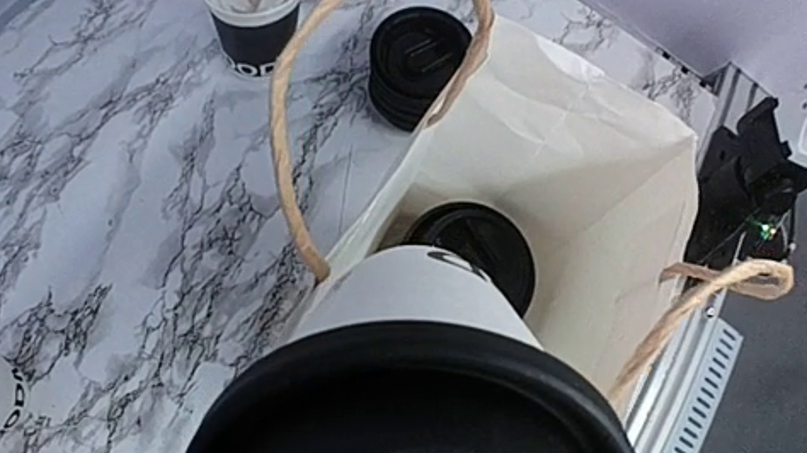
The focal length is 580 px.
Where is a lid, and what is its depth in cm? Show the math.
Pixel: (469, 229)
Edge pixels: (428, 213), (535, 279)
Apparent span = √((535 - 428)² + (279 - 213)²) = 126 px
True span ≈ 7.9 cm
Distance from the camera = focal length × true span / apparent span = 580 × 7.9 / 126 = 36.4 cm
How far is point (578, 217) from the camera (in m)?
0.323
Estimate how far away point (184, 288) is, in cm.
44.0
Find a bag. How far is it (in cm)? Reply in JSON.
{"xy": [533, 135], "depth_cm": 29.1}
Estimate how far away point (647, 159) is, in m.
0.262
